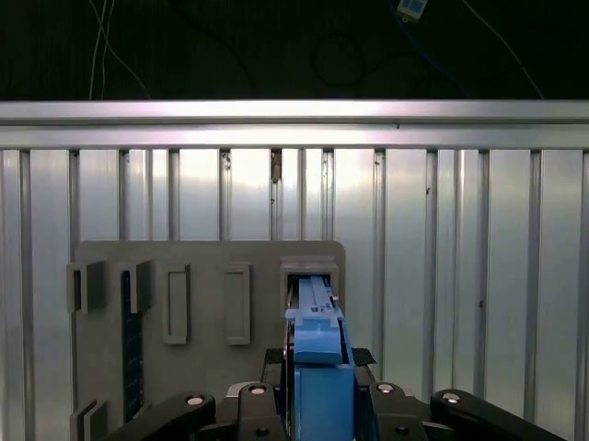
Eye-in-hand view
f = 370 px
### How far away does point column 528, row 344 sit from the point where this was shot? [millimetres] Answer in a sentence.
In camera coordinates, point column 528, row 344 has a depth of 284 millimeters.

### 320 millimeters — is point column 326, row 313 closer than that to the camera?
yes

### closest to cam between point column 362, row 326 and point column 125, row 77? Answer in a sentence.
Looking at point column 362, row 326 and point column 125, row 77, what sits nearer the lens is point column 362, row 326.

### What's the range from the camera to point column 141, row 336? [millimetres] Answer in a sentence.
Looking through the camera, point column 141, row 336 is about 279 millimeters away.

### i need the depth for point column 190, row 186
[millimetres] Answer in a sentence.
Point column 190, row 186 is at a depth of 286 millimeters.

